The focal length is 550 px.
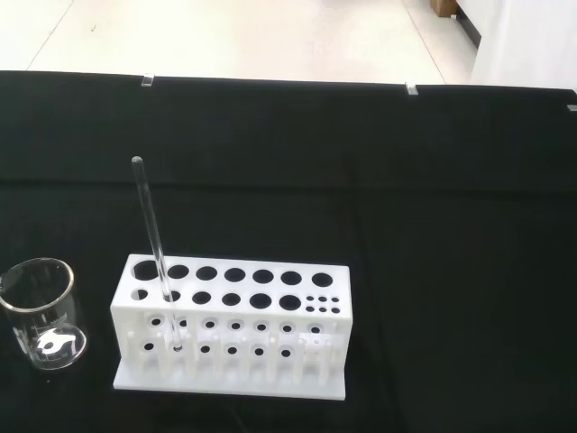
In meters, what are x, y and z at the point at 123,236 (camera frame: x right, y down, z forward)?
(-0.216, 0.025, 0.714)

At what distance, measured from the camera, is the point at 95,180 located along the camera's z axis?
2.622ft

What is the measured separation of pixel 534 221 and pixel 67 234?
0.635m

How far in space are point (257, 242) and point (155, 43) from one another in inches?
86.54

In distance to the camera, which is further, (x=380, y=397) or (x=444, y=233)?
(x=444, y=233)

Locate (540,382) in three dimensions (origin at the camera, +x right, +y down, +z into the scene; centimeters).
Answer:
(26.2, 17.3, 58.4)

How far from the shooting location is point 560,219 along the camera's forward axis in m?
0.792

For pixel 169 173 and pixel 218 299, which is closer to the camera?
pixel 218 299

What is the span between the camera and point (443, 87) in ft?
3.547

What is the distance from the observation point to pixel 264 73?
2.501 meters

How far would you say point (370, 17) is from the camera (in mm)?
3090

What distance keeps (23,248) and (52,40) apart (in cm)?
225.2

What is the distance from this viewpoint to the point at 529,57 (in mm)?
1403

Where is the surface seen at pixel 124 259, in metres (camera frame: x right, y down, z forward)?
(-0.205, 0.052, 0.685)

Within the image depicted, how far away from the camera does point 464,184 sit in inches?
33.19

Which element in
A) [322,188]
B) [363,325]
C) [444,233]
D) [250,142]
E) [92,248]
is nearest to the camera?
[363,325]

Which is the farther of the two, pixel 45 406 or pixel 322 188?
pixel 322 188

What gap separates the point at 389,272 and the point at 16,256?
0.459 meters

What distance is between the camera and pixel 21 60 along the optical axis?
2.420 metres

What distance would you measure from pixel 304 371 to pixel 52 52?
7.892 feet

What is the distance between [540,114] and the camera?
3.349 feet

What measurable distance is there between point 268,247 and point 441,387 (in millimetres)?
270

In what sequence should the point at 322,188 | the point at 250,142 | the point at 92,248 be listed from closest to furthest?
the point at 92,248, the point at 322,188, the point at 250,142
